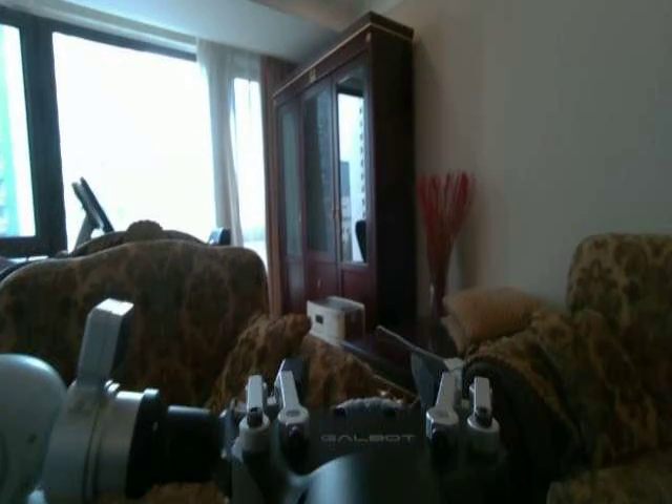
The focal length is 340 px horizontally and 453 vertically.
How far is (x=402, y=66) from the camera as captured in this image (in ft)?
8.254

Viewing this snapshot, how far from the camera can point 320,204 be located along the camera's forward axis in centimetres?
300.4

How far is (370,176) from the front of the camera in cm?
242.2

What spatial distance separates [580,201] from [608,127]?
28.2cm

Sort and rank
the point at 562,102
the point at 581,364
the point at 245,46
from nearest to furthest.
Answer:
the point at 581,364, the point at 562,102, the point at 245,46

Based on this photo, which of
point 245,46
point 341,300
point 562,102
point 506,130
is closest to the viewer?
point 562,102

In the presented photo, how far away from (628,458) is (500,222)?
124.0cm

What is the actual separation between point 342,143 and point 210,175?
61.33 inches

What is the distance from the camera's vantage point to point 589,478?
39.21 inches

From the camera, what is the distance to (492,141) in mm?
2120

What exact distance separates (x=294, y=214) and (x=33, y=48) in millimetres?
2328

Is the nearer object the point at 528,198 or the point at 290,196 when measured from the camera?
the point at 528,198

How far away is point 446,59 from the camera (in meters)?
2.351

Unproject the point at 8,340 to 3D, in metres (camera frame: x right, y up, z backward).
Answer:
(-1.084, -0.208, -1.113)

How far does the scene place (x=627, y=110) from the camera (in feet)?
5.196

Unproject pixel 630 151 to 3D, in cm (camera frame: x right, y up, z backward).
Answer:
(135.7, 36.6, -158.3)

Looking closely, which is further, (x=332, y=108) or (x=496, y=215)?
(x=332, y=108)

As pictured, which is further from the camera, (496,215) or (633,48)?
(496,215)

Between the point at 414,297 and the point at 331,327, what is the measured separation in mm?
767

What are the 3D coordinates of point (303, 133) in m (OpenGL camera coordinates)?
(-0.332, 0.860, -3.190)

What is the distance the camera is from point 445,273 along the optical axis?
89.37 inches

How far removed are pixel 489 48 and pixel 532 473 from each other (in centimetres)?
182.0

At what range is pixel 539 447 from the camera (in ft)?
3.541
